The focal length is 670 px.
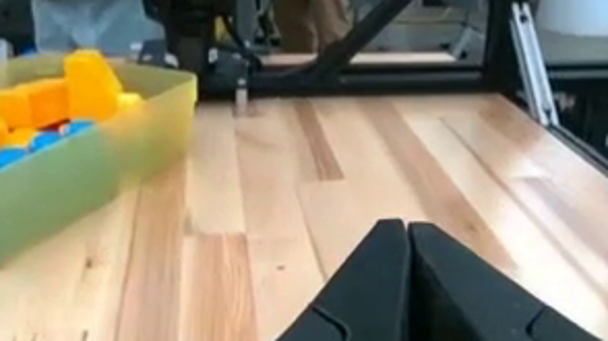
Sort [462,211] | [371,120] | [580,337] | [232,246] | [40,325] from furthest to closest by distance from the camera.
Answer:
[371,120], [462,211], [232,246], [40,325], [580,337]

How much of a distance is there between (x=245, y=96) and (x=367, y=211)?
272 mm

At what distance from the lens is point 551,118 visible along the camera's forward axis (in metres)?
0.701

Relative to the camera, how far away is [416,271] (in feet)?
0.285

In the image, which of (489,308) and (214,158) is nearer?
(489,308)

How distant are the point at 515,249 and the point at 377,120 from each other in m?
0.266

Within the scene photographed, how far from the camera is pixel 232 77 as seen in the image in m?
0.743

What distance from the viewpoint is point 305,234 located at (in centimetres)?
48.5

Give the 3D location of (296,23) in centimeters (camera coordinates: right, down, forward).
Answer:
(-2.1, -49.1, 222.4)

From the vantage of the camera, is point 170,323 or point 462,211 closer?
point 170,323

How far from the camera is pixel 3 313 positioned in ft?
1.311

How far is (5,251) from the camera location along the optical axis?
1.455ft

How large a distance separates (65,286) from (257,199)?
161 millimetres

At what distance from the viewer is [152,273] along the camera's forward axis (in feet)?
1.435

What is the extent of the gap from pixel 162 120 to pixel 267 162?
99mm

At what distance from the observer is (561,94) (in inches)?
31.76

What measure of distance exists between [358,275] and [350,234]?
40.4cm

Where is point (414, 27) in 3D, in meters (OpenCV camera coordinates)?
(0.718, -0.923, 4.254)

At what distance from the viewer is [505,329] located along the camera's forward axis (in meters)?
0.068

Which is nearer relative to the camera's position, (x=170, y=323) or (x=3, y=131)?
(x=170, y=323)

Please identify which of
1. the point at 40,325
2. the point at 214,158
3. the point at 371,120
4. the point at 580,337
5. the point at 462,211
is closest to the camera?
the point at 580,337

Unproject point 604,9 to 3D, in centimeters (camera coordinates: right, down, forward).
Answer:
(213.6, -114.4, 455.8)

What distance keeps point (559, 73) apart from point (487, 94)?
0.110 metres
